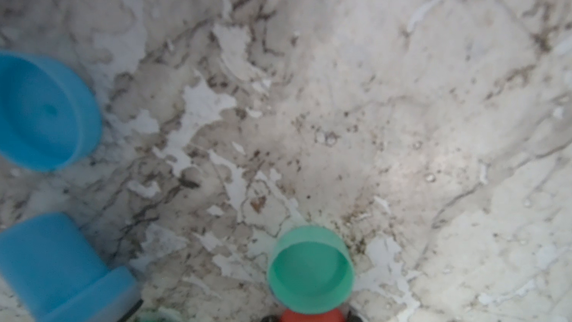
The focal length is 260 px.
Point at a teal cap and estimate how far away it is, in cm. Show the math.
Position in the image: (311, 267)
Edge pixels: (296, 228), (323, 313)
Size in the image = √((323 - 296)² + (313 - 228)²) = 89 px
Physical size ≈ 2.8 cm
Depth = focal length · physical size / size in the image = 260 · 2.8 / 89 = 8.2 cm
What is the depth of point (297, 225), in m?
0.081
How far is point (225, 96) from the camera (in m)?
0.067
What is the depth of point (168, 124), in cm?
7.0
